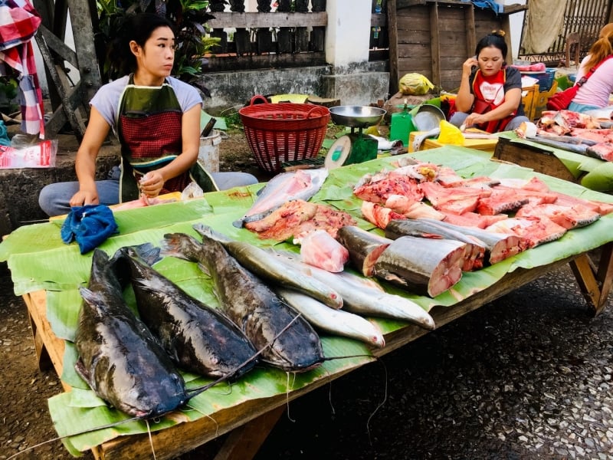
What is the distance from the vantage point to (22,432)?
8.77 ft

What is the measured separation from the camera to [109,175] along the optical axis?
15.4 ft

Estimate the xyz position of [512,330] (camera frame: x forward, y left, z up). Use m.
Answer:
(3.76, -1.74, -0.84)

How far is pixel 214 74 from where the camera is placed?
8.66m

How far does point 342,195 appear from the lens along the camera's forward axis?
3.74 m

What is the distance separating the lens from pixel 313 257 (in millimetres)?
2543

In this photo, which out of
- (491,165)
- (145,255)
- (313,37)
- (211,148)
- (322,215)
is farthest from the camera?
(313,37)

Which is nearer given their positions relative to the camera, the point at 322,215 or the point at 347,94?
the point at 322,215

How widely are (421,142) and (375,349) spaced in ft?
13.5

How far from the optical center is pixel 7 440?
2623 mm

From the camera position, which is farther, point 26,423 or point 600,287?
point 600,287

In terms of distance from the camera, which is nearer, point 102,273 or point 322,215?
point 102,273

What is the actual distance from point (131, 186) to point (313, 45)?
6.99m

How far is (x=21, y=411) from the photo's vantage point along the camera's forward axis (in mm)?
2828

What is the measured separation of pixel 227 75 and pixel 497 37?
5089mm

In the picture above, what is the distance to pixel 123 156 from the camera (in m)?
3.99

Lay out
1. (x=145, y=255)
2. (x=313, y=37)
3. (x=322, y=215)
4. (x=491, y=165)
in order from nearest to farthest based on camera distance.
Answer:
(x=145, y=255), (x=322, y=215), (x=491, y=165), (x=313, y=37)

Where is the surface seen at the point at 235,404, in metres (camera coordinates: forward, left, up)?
(1.63, 0.26, -0.64)

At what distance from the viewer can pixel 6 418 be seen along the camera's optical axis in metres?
2.76

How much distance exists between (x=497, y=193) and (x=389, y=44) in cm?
821

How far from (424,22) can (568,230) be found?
9.38 m

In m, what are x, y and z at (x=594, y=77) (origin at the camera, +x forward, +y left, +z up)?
(6.62, -4.29, 2.26)

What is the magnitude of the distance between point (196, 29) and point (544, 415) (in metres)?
5.21
